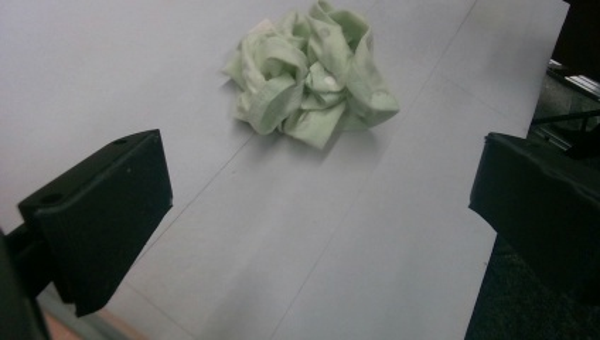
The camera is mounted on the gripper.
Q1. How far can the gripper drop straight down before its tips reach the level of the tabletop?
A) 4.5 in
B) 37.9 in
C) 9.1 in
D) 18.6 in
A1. A

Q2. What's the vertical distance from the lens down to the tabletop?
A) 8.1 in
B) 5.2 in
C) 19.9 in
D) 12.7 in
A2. A

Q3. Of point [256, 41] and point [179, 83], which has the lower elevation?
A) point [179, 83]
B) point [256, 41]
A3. A

